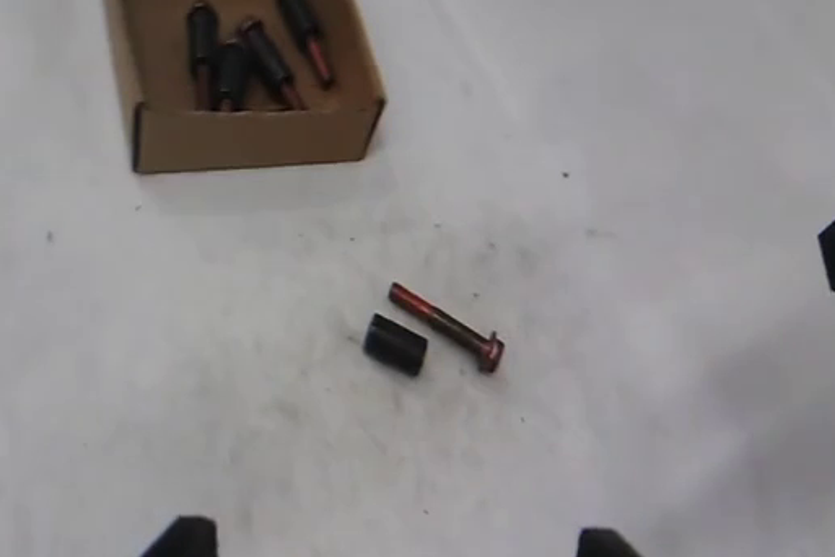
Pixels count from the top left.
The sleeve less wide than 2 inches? yes
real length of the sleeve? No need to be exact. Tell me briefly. Around 1 inch long.
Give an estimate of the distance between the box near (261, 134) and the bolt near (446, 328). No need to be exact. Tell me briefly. That's roughly 5 inches.
